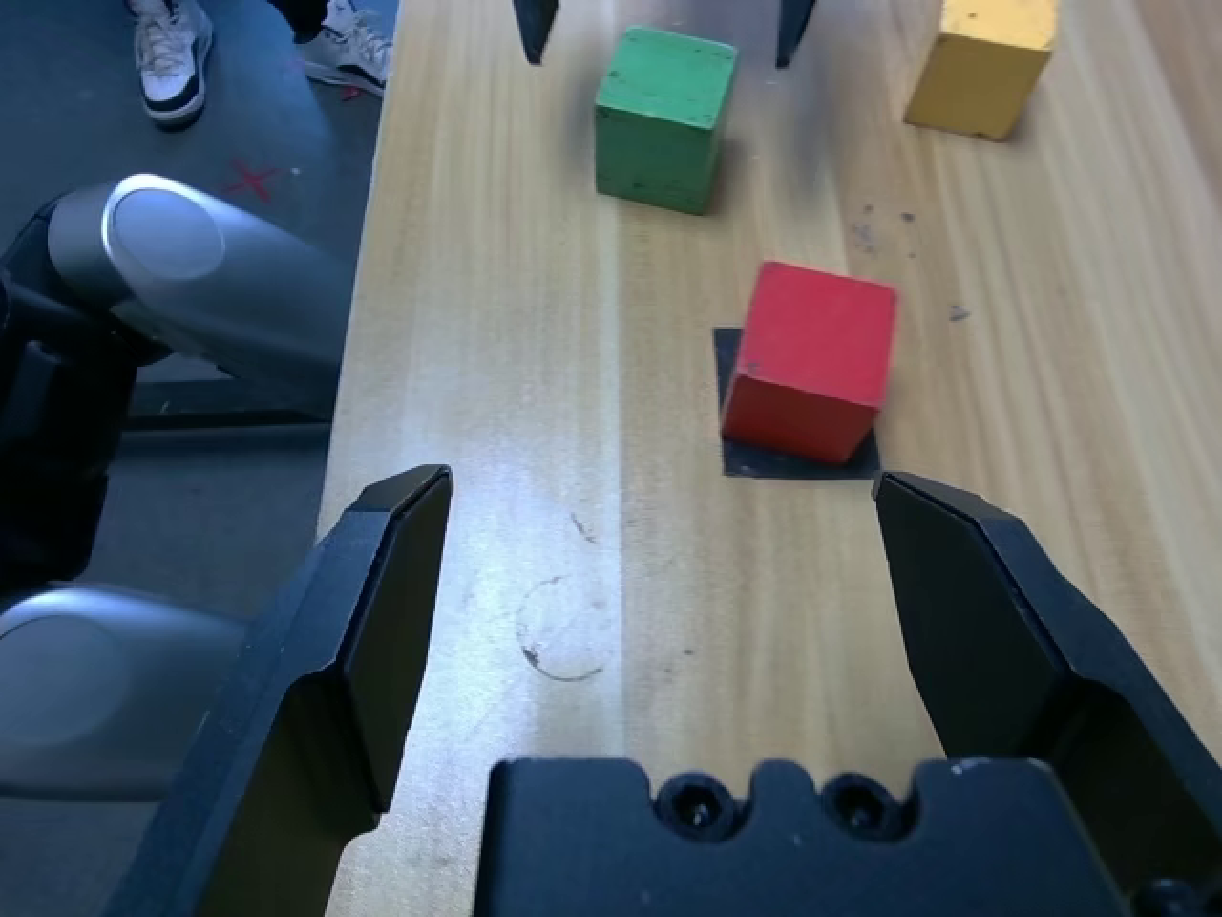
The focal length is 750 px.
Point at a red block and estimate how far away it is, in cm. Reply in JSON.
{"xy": [808, 383], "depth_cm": 20.7}
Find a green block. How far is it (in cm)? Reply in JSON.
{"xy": [659, 109], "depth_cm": 24.9}
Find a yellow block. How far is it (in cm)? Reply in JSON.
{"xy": [990, 52], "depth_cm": 26.9}
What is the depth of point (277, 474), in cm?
107.7
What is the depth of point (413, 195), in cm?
28.3
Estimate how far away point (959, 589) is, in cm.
10.0
